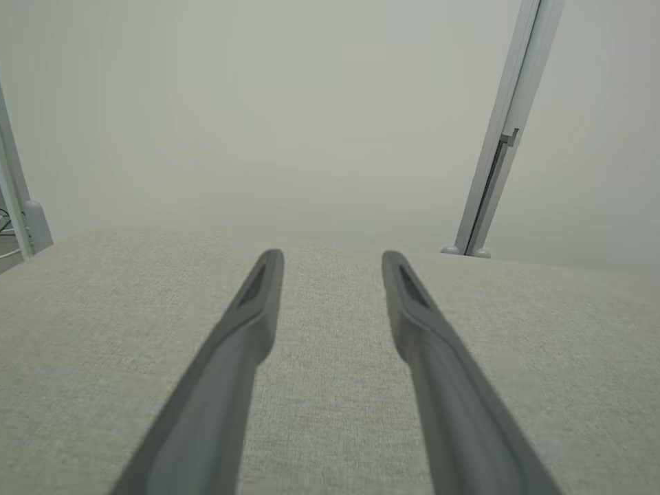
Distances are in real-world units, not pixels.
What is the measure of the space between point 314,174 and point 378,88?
211 mm

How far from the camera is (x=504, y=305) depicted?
0.338 m

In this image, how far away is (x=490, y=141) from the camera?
0.647 m

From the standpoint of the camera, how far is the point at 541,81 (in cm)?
58.7

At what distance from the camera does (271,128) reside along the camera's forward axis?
26.47 inches

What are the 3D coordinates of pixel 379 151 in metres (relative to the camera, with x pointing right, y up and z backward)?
(0.102, 0.195, -0.674)

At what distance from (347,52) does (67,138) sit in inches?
24.50

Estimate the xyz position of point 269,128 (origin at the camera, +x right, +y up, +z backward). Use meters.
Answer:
(-0.120, 0.240, -0.671)

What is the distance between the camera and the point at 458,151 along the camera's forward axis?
66.1 cm

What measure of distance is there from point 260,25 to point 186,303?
52.6 centimetres

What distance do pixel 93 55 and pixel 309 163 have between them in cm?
46.2

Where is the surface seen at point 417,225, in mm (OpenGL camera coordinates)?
(196, 50, -743)

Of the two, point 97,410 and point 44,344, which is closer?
point 97,410

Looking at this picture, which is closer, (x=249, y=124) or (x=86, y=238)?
(x=86, y=238)

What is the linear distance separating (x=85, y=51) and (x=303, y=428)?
2.590 feet

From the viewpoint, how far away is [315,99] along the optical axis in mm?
638

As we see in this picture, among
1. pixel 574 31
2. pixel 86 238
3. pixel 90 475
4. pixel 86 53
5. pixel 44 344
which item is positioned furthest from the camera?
pixel 86 53

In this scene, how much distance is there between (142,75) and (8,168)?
17.67 inches

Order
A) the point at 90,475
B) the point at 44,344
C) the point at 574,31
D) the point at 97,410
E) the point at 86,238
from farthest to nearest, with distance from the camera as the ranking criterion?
the point at 574,31
the point at 86,238
the point at 44,344
the point at 97,410
the point at 90,475

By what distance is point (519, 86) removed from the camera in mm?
598

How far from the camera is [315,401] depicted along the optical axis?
228 millimetres

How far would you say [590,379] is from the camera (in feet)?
0.836

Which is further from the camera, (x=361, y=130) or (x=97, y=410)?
(x=361, y=130)
